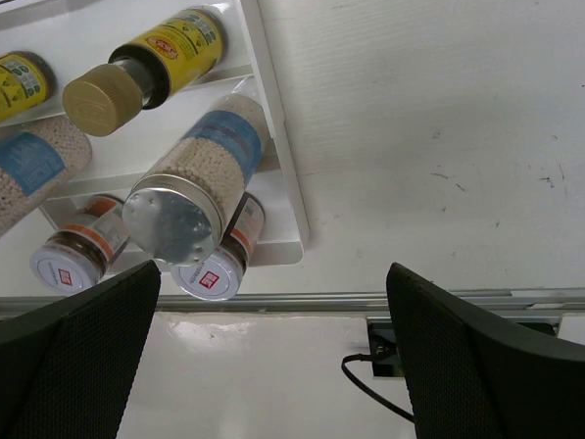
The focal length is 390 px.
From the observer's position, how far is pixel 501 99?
293mm

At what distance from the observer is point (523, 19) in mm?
261

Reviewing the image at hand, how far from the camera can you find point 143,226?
0.727ft

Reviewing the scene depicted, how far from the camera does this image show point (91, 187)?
1.336 feet

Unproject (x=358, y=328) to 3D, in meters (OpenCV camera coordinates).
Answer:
(0.080, 0.134, 0.467)

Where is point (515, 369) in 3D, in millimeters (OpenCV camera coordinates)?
(38, 26, 65)

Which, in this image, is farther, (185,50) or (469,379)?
(185,50)

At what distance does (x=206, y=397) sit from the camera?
2.100 ft

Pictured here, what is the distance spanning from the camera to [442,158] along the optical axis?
32.8 centimetres

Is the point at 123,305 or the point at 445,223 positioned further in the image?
the point at 445,223

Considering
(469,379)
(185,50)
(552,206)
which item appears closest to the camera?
(469,379)

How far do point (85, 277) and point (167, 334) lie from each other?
9.16 inches

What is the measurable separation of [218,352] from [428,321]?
19.77 inches

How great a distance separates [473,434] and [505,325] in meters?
0.025

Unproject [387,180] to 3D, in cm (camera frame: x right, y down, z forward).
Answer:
(8.6, -3.5, 34.9)

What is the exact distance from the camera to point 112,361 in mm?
110

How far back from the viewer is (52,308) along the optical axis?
0.312 feet

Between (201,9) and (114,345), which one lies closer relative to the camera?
(114,345)

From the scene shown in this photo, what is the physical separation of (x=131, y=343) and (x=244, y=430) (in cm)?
66.4

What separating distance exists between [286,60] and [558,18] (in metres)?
0.187

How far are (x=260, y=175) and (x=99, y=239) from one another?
16.8 centimetres

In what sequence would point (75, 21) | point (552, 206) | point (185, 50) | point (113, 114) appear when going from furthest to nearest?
1. point (552, 206)
2. point (75, 21)
3. point (185, 50)
4. point (113, 114)

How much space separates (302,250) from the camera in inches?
14.90
